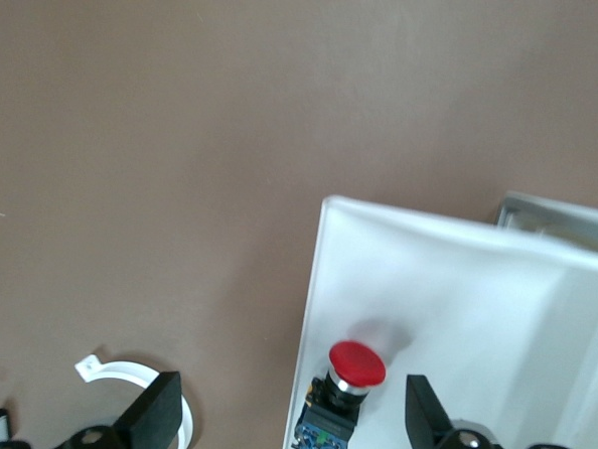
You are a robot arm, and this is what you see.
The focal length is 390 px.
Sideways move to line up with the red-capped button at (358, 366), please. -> 3.3 cm right
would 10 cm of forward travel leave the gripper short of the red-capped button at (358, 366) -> No
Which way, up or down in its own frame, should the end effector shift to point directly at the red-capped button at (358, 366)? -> Down
